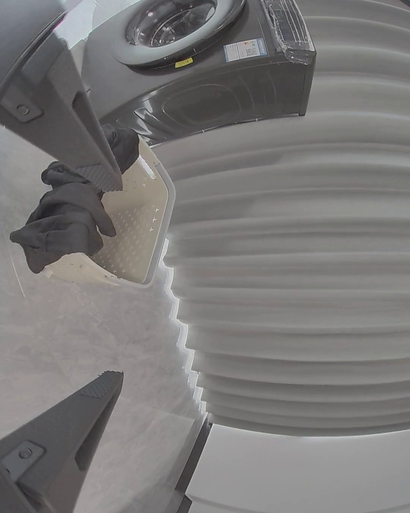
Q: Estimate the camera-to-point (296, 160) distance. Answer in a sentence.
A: The distance from the camera to point (296, 160) is 0.775 m.
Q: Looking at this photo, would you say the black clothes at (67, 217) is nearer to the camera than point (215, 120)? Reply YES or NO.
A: YES.
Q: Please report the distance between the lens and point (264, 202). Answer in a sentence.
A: Measured from the camera, point (264, 202) is 0.913 m away.
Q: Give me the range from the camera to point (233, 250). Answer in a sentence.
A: Measured from the camera, point (233, 250) is 1.001 m away.
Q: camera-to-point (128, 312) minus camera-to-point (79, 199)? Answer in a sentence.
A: In this image, point (128, 312) is behind point (79, 199) by roughly 0.541 m.
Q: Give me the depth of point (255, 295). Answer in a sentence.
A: Point (255, 295) is at a depth of 1.009 m.
